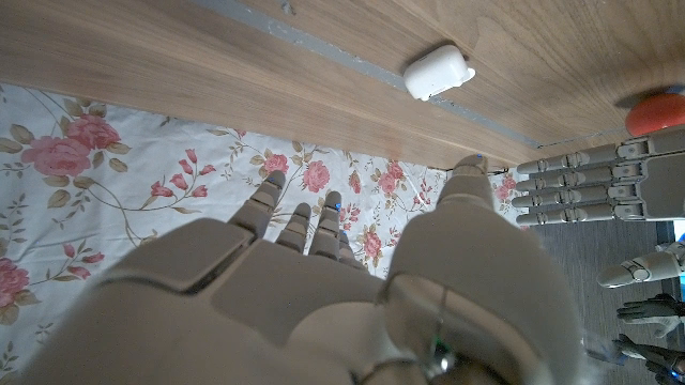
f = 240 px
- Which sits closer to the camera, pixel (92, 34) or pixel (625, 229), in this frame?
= pixel (92, 34)
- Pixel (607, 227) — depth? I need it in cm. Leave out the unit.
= 139.9
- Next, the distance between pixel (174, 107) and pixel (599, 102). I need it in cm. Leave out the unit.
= 60.8
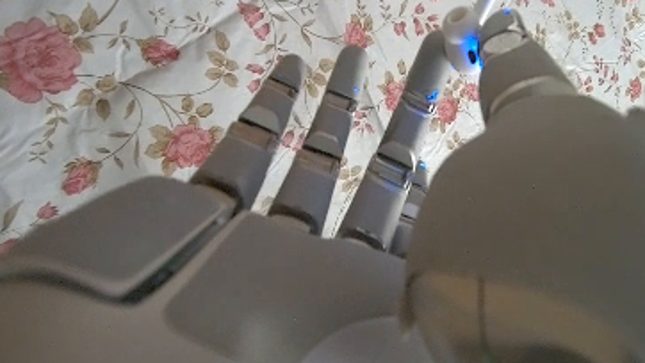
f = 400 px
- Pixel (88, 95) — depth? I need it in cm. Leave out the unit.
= 53.1
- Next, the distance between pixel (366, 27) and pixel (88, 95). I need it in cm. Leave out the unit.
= 38.4
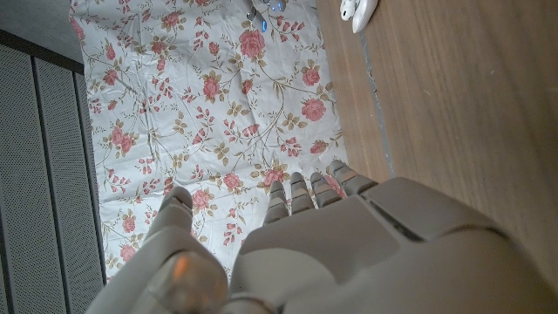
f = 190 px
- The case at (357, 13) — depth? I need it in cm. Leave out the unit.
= 22.1
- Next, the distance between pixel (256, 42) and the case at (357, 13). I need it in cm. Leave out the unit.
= 44.6
